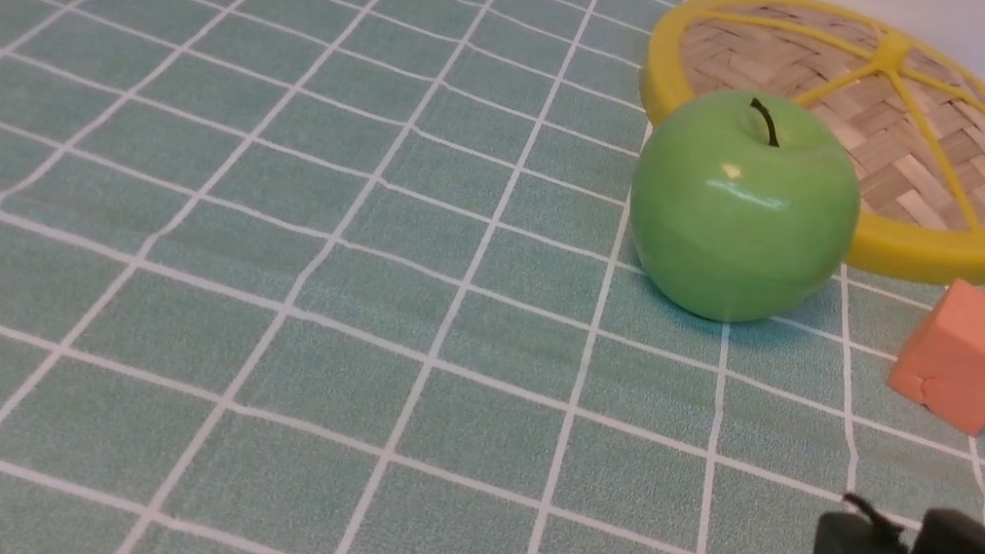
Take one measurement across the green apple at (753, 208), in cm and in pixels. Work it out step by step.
Actual size ≈ 7.6 cm
Endpoints: (633, 187), (854, 227)
Apparent size = sqrt((854 - 633)^2 + (227 - 187)^2) = 225 px
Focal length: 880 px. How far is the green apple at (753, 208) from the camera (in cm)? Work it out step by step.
Distance = focal length * actual size / apparent size = 880 * 7.6 / 225 = 29.7 cm
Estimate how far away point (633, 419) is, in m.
0.29
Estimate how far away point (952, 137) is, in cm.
41.4
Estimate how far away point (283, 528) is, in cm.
23.0
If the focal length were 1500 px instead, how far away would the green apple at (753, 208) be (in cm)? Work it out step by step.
Distance = focal length * actual size / apparent size = 1500 * 7.6 / 225 = 50.7 cm
